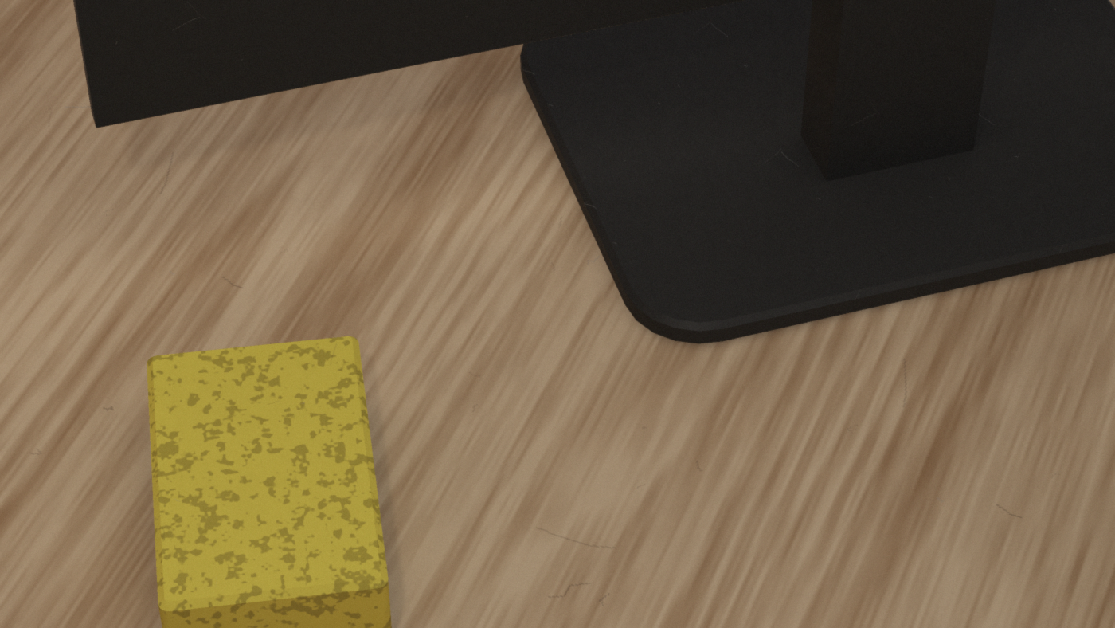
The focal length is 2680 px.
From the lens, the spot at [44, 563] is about 82.0 centimetres away.
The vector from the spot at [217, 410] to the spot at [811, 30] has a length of 24.4 centimetres.
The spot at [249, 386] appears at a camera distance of 82.5 centimetres.
